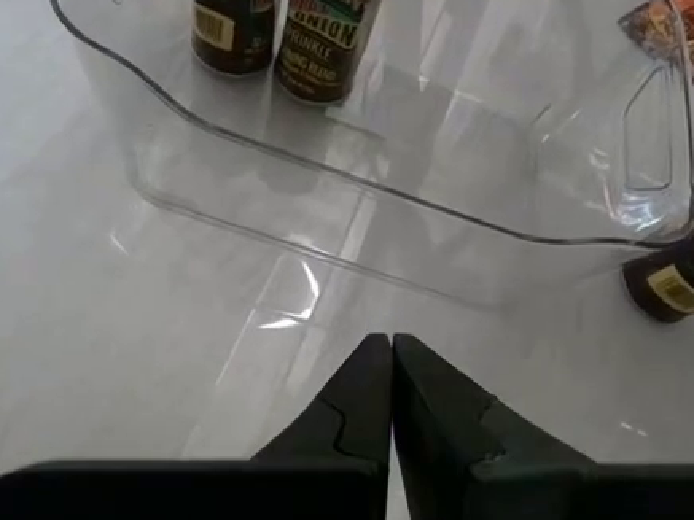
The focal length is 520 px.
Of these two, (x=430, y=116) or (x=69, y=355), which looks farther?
(x=430, y=116)

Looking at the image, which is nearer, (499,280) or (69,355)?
(69,355)

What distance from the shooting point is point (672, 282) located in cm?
28.4

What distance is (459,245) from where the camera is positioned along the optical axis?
0.297m

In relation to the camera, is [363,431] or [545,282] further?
[545,282]

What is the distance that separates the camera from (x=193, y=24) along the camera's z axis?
284 mm

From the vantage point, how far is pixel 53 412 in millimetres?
213

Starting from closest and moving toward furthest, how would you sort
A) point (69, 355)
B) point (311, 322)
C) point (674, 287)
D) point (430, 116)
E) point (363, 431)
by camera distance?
1. point (363, 431)
2. point (69, 355)
3. point (311, 322)
4. point (674, 287)
5. point (430, 116)

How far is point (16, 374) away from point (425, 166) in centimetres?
23.7

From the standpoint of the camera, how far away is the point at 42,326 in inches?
8.86

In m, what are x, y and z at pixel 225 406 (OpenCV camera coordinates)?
(-0.055, 0.066, 0.231)

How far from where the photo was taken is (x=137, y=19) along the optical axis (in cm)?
30.4

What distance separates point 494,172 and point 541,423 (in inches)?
6.02

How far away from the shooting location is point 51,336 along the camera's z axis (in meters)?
0.224

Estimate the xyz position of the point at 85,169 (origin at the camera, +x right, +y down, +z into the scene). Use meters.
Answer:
(-0.131, -0.045, 0.258)

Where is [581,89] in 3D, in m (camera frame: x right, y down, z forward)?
(0.173, -0.125, 0.380)

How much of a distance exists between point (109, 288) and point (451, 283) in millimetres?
175

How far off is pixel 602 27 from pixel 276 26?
283mm

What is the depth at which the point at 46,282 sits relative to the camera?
233mm

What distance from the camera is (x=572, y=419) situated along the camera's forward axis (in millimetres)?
272

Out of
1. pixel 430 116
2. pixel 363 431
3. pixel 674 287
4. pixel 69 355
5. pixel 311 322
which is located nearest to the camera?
pixel 363 431

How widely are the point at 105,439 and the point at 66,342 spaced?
4.6cm

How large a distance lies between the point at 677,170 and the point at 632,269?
4.59 inches
